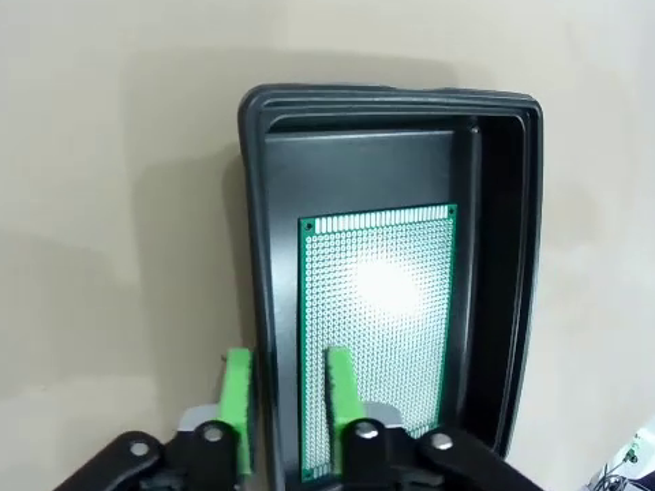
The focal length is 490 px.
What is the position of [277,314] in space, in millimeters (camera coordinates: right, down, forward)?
(-18, 25, 180)

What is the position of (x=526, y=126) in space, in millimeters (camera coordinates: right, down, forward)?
(86, -50, 196)

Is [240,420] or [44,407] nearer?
[240,420]

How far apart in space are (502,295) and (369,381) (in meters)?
0.074

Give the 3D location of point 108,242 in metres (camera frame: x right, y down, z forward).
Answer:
(-0.068, -0.001, 0.143)

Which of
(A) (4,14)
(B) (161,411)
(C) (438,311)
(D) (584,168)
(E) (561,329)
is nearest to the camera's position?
(A) (4,14)

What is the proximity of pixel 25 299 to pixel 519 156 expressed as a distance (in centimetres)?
19.8

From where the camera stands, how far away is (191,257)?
0.523 feet

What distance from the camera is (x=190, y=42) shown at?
14.3 cm

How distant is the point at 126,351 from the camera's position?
6.04 inches

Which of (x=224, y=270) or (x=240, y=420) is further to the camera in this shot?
(x=224, y=270)

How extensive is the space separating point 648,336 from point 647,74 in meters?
0.254

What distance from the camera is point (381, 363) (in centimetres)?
21.3

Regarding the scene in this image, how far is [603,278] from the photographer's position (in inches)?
12.71

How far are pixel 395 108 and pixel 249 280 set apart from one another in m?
0.077

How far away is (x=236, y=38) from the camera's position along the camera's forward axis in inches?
5.93

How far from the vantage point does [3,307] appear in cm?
12.8

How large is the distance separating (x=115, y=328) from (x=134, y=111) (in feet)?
0.231

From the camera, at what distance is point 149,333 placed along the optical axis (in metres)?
0.157

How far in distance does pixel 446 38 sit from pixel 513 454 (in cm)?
27.2

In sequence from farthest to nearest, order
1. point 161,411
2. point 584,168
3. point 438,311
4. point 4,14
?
point 584,168 > point 438,311 > point 161,411 > point 4,14

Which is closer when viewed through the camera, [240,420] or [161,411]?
[240,420]

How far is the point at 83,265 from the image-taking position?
14.0cm
